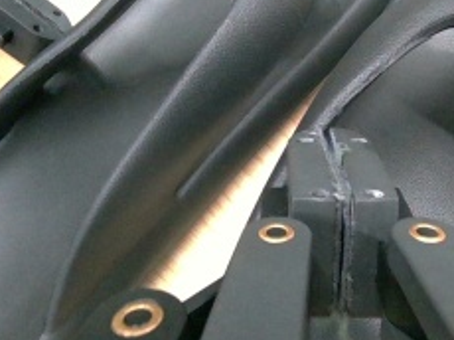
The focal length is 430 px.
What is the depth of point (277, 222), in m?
0.073
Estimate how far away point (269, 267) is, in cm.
6.2
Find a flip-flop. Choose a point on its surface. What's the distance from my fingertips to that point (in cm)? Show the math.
Where the fingertips would meet: pixel (325, 167), depth ≈ 11.2 cm
Flip-flop: pixel (107, 143), depth ≈ 18.2 cm
Forward = object depth - fingertip depth = 18.2 - 11.2 = 7.0 cm
Right of the fingertips ≈ -8.7 cm
Down from the fingertips ≈ -0.6 cm
Distance = √(forward² + right² + down²) = √(7.0² + (-8.7)² + (-0.6)²) = 11.2 cm
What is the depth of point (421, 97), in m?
0.163
